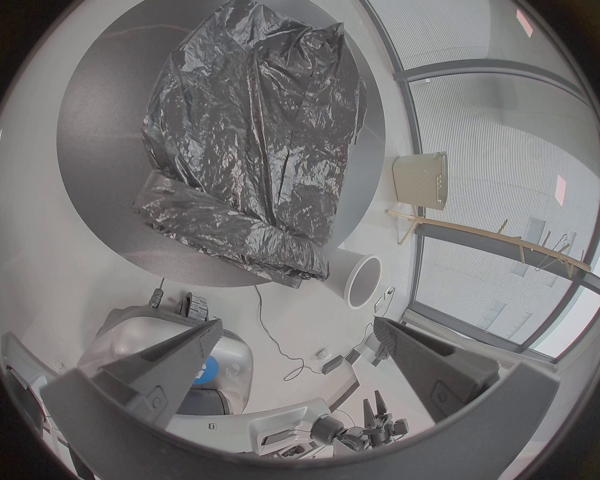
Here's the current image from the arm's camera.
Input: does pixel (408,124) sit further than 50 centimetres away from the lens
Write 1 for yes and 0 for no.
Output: 1
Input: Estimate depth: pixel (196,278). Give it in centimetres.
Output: Looks like 14.9 centimetres.
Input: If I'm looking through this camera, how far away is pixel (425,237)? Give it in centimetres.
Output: It's about 158.4 centimetres away.
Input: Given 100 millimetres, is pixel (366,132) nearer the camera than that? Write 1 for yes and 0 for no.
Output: 0
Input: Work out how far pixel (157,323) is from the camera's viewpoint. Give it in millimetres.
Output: 231 millimetres from the camera.
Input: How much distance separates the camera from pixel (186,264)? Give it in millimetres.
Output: About 142 millimetres.
